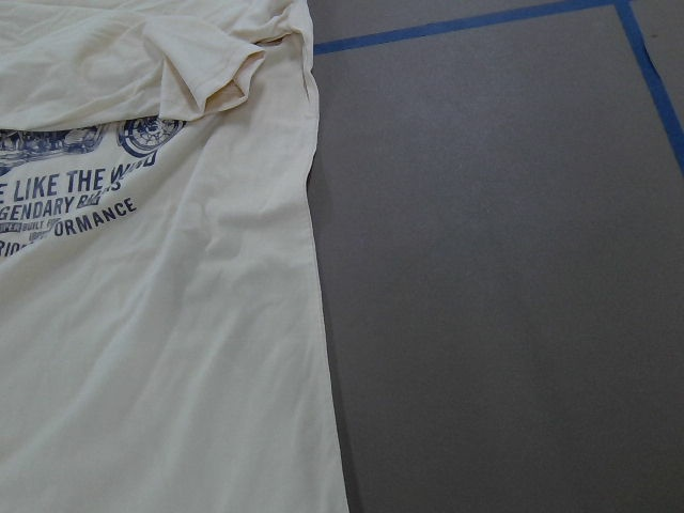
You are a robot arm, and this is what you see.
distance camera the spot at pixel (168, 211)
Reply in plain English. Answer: Somewhere near 323 millimetres.
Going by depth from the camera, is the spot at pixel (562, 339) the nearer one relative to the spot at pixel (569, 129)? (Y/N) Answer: Y
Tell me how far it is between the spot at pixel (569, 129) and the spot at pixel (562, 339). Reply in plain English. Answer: That's roughly 134 millimetres.
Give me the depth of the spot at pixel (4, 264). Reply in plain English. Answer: Approximately 318 millimetres.
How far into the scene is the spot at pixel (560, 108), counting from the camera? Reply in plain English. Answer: Roughly 317 millimetres.
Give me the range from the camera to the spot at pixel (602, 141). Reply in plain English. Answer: It's roughly 305 millimetres from the lens.
